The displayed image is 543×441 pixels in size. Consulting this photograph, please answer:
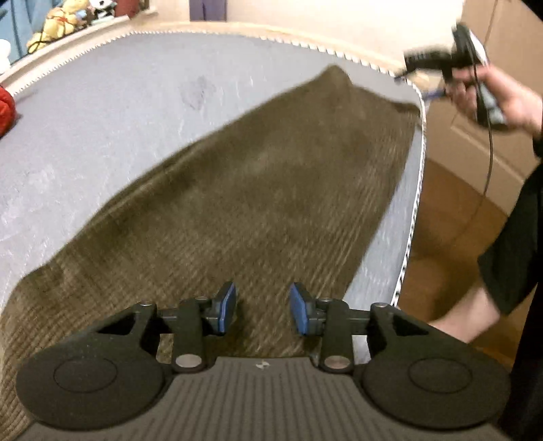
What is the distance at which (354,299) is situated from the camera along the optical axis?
0.711 ft

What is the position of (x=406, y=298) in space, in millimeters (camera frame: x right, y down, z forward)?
(484, 239, 745)

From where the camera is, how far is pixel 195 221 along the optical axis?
0.829 feet

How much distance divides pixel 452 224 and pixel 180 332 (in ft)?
4.034

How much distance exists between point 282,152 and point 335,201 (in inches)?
4.03

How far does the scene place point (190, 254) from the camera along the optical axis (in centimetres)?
23.0

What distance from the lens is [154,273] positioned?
0.215 m

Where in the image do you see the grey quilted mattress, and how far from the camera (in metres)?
(112, 112), 0.410 metres

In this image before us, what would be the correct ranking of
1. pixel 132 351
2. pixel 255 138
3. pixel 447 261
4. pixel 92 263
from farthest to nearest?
1. pixel 447 261
2. pixel 255 138
3. pixel 92 263
4. pixel 132 351

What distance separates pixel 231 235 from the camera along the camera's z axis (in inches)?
9.64

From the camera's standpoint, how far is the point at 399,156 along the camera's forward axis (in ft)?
1.134

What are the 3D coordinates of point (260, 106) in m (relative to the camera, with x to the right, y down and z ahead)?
(-0.007, -0.208, 0.398)

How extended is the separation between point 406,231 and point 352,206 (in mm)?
73

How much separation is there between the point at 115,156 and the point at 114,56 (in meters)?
0.783

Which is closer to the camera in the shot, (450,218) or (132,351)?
(132,351)

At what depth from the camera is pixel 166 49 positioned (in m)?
0.693

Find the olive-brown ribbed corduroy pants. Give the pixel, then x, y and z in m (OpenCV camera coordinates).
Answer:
(258,190), at (-0.007, -0.042, 0.283)

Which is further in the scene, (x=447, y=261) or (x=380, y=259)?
(x=447, y=261)

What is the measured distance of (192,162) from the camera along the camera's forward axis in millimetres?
296
